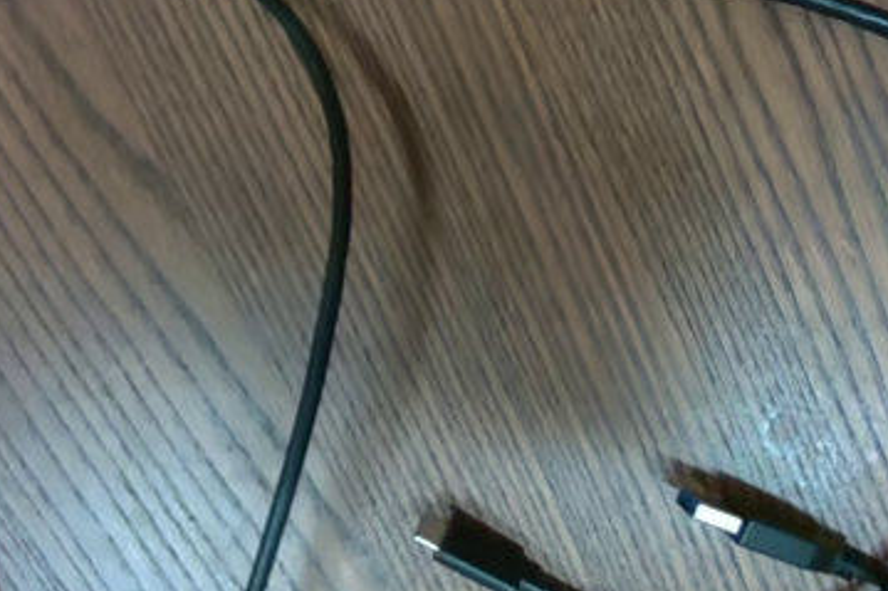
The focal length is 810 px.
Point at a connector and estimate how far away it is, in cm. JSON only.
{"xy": [478, 552], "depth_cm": 20.1}
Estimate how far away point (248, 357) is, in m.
0.201
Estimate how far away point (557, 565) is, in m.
0.208
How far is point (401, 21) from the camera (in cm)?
18.2
